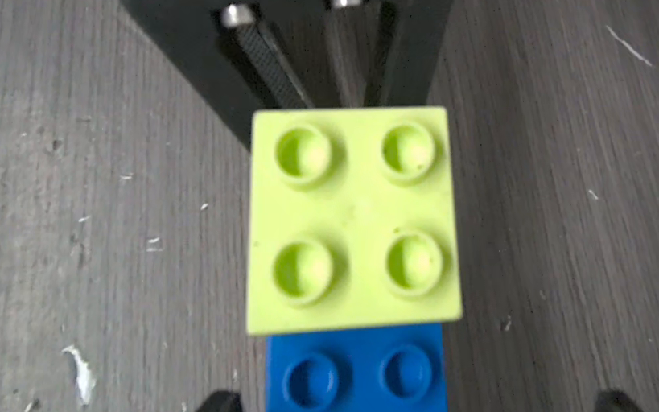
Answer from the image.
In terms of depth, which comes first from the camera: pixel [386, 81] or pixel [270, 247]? pixel [270, 247]
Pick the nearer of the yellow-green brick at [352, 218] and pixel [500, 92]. yellow-green brick at [352, 218]
